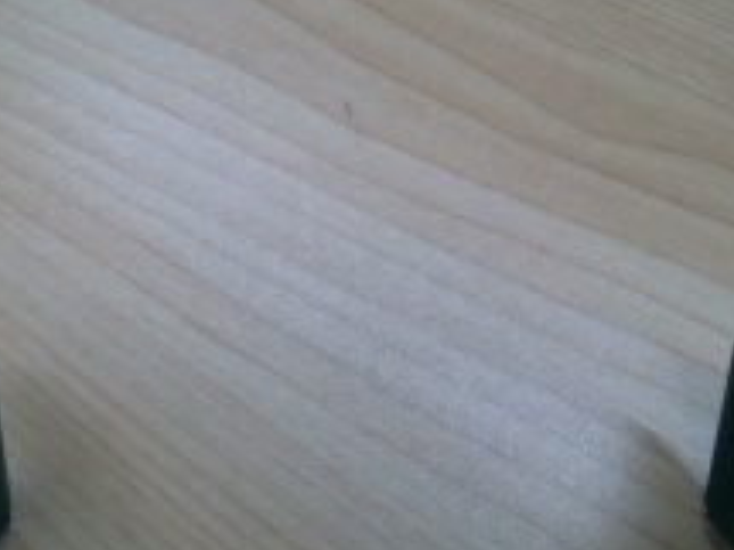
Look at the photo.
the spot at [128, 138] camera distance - 123mm
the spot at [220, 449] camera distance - 98mm
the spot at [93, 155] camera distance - 121mm
